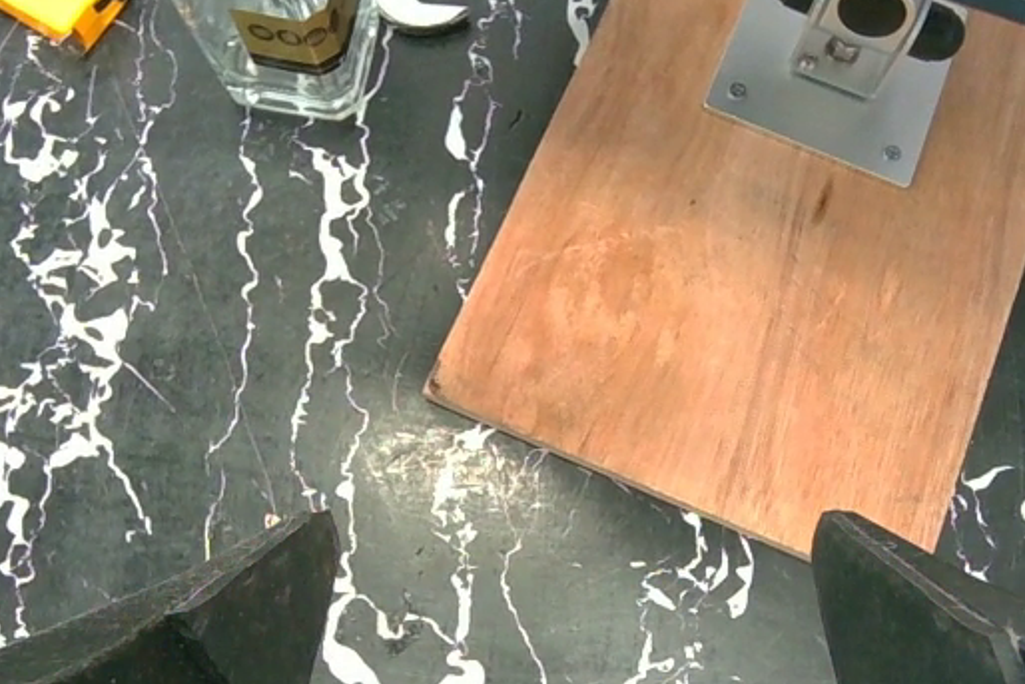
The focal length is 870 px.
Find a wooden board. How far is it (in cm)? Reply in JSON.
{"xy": [732, 324], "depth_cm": 37.0}
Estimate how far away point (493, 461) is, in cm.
36.4
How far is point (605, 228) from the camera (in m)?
0.37
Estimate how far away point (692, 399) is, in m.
0.36
